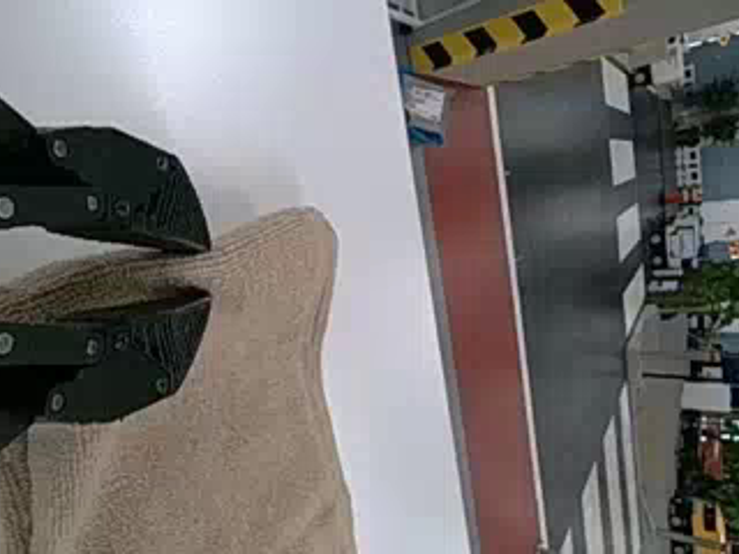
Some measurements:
The spot at (81,111) vs the spot at (479,255): is the first one farther from the camera? Return a boolean.
false

what depth is the spot at (273,63) at
Roughly is fine. Say it as you would aloud.
thirty-two centimetres

How far does the camera sit from the spot at (527,469)? Roughly is fine. Say it as you would aloud.
three hundred centimetres

Judging from the image, how far is the spot at (525,439) from the spot at (592,428)? Roughly is fine. Say it as you would aloud.
one hundred eighty-four centimetres

How far would I have to move to get from the spot at (479,255) to the spot at (527,469) in a straight line? Roughly is fine. Say it as you would aloud.
one hundred forty-one centimetres

Give the depth of the spot at (525,439) relative to the camera. Roughly is fine. Say it as you would aloud.
three hundred centimetres

Now determine: the spot at (592,428) or the spot at (474,211), which is farther from the camera?
the spot at (592,428)

Could you tell me how far apart the spot at (81,111) and the spot at (273,63) really are? Roughly is fine. Say it as you would aloud.
thirteen centimetres

